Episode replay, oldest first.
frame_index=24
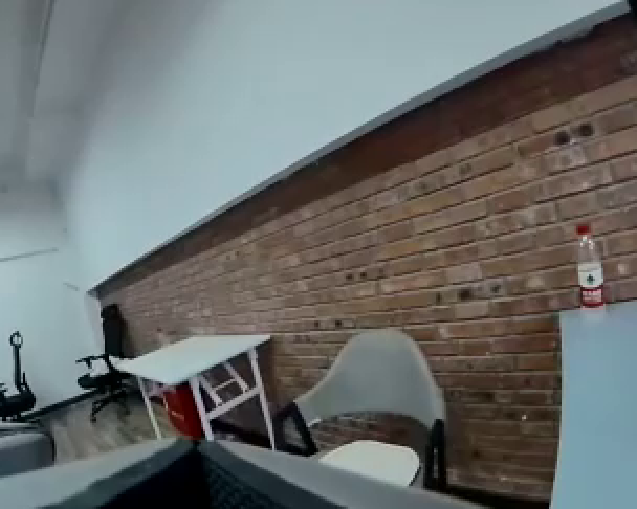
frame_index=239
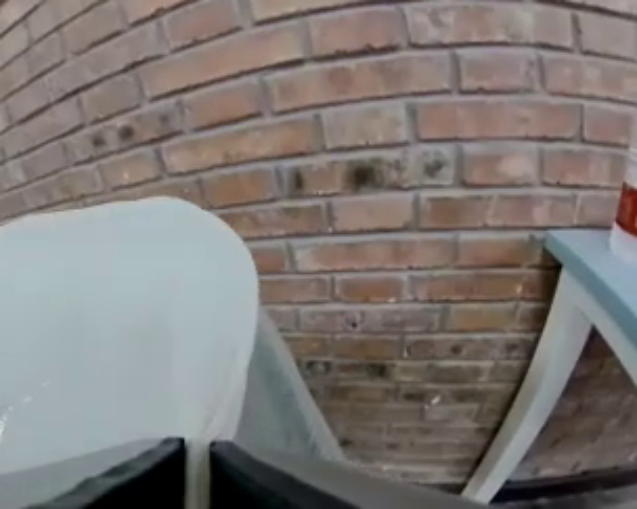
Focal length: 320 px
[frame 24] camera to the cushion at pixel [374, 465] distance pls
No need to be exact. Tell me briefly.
That's 0.9 metres.

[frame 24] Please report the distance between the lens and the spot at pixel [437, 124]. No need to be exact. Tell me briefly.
1.0 metres.

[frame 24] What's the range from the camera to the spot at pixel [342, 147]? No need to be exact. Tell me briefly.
Around 1.2 metres.

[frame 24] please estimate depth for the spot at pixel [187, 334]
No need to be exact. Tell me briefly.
It's about 2.1 metres away.

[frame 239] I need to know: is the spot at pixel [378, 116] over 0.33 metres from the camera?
yes

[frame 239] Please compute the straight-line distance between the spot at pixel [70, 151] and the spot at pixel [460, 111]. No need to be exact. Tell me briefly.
Just about 0.6 metres.

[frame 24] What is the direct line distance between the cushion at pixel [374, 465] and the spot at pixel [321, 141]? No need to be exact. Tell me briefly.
roughly 1.0 metres

